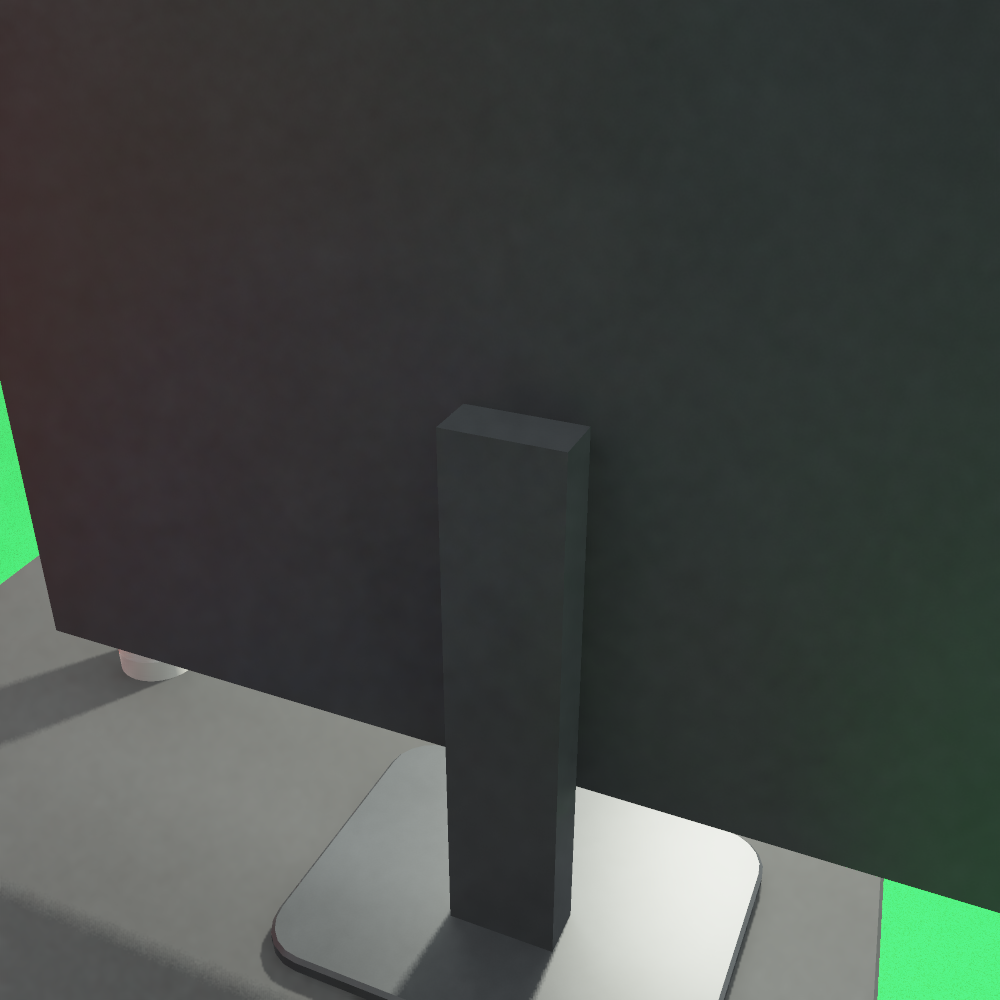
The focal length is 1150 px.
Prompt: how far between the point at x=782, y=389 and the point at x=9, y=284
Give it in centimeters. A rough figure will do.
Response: 37 cm.

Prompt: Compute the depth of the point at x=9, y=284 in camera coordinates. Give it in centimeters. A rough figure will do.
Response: 54 cm.

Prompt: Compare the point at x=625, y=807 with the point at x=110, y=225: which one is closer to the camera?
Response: The point at x=110, y=225.

